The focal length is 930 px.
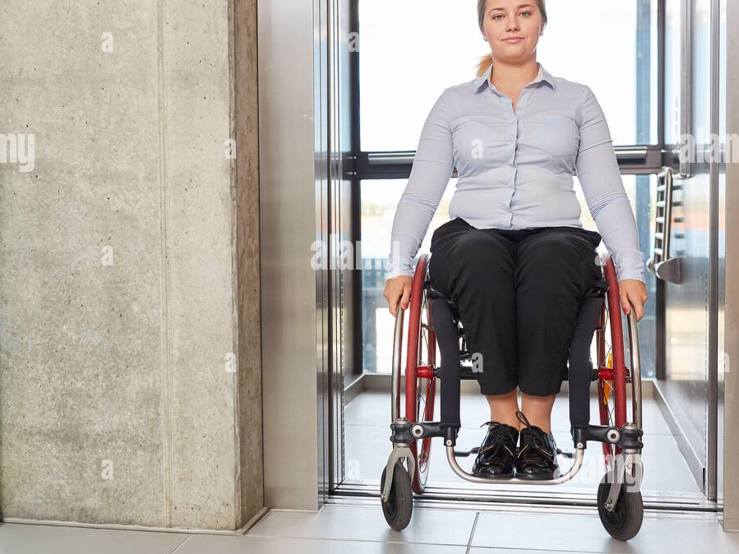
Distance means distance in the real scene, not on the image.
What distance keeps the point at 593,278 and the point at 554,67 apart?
209 centimetres

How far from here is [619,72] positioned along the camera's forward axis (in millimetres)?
4025

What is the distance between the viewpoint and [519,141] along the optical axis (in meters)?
2.33

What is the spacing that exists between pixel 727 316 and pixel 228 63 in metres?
1.37

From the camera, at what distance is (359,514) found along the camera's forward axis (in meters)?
2.48

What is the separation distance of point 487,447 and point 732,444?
2.15 feet

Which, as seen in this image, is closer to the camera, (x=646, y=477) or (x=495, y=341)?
(x=495, y=341)

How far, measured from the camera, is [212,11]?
228cm

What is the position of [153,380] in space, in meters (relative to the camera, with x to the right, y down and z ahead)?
(-0.55, 0.26, 2.36)

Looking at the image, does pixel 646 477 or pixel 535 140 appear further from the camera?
pixel 646 477

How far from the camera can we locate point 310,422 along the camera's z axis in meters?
2.49

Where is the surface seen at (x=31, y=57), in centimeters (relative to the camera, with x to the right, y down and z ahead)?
(-86, -56, 238)

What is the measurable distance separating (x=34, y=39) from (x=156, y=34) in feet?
1.08

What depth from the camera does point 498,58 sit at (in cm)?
238

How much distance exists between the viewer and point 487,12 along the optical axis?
2.35m

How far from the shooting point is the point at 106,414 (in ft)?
7.80

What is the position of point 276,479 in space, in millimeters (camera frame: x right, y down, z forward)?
(-252, 551, 2519)

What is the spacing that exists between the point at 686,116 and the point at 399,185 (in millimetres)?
1363

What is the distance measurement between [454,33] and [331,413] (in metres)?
2.05

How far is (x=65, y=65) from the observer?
236cm

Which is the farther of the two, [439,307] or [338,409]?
[338,409]
